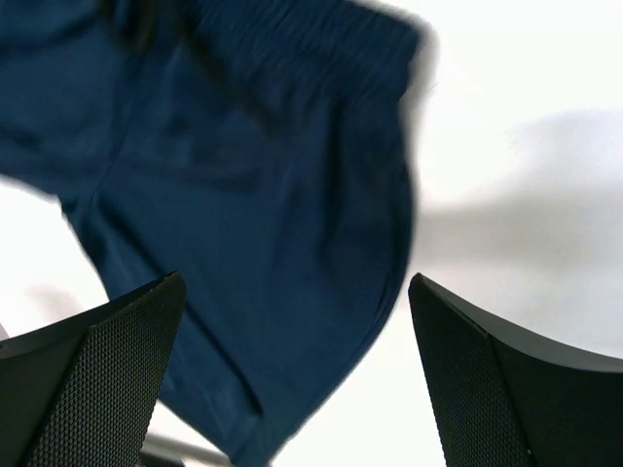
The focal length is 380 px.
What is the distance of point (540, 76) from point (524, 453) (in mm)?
169

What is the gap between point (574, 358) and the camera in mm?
71

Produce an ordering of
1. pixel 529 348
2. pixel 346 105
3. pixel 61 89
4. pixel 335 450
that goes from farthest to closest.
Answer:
pixel 335 450 > pixel 61 89 > pixel 346 105 > pixel 529 348

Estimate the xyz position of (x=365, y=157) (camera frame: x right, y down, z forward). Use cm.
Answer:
(3.2, -4.9, 22.7)

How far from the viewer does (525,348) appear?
78mm

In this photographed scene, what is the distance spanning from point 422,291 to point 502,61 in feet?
0.405

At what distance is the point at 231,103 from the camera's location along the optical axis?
253 mm

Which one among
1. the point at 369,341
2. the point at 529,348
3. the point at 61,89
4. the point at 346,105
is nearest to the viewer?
the point at 529,348

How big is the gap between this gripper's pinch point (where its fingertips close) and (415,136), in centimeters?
11.6

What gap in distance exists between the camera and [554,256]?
0.673ft

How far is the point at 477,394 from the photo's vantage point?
0.089 meters

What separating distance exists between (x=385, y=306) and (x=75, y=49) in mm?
313

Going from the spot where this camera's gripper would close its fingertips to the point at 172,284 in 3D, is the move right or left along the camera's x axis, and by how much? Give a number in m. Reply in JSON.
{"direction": "left", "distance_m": 0.045}

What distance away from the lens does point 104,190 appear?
1.163 ft

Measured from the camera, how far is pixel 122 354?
102 millimetres

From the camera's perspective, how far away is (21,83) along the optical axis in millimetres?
349

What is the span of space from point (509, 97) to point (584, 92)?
1.19 inches

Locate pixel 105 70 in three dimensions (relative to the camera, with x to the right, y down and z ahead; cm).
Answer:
(-16.1, -13.2, 29.4)

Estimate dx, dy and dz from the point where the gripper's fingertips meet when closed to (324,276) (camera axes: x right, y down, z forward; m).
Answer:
(0.016, 0.011, 0.129)

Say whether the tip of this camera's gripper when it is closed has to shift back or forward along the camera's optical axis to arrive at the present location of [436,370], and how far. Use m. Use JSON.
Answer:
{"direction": "back", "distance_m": 0.031}

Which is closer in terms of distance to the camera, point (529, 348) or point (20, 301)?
point (529, 348)

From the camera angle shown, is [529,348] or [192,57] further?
[192,57]

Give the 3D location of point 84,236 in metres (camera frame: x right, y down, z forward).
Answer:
(-0.246, -0.003, 0.408)

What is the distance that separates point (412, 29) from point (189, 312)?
0.309 m

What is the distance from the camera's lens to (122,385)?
10.2 centimetres

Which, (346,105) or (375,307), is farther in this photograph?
(375,307)

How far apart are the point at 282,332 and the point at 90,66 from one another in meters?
0.266
